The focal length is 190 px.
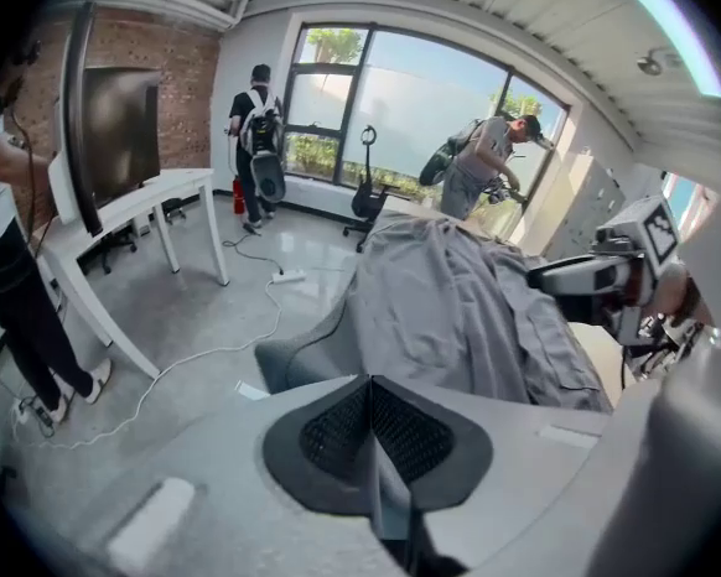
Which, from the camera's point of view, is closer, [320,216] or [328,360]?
[328,360]

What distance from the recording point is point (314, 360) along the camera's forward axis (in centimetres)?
18.9

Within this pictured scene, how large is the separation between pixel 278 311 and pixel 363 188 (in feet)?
4.203

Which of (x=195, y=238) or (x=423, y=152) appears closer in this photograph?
(x=195, y=238)

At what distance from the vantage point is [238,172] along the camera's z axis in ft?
4.568

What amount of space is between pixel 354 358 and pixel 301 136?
290.3 centimetres

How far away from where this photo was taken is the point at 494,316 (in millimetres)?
275

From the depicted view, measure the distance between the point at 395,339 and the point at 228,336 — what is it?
1053 mm

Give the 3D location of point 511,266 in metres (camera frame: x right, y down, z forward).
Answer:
(0.449, -0.064, 0.464)

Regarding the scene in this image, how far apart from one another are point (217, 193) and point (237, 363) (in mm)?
2903

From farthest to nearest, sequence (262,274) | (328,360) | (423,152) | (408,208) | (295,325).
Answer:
1. (423,152)
2. (262,274)
3. (295,325)
4. (408,208)
5. (328,360)

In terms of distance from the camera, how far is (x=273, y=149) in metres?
1.344

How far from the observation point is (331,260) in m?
1.656

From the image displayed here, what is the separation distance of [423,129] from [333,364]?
2609mm

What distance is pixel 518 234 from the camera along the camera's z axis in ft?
6.458

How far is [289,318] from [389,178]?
2.121 metres

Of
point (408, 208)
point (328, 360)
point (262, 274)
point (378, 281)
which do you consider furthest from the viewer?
point (262, 274)

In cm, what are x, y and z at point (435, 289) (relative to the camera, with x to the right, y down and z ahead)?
(12.8, 0.1, 30.6)

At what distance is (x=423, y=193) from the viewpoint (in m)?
2.235

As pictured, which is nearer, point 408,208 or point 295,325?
point 408,208

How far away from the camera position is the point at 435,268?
0.347 metres

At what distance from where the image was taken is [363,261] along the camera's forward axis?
1.129 ft

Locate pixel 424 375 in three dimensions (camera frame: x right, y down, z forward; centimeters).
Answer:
(6.9, 9.6, 18.8)
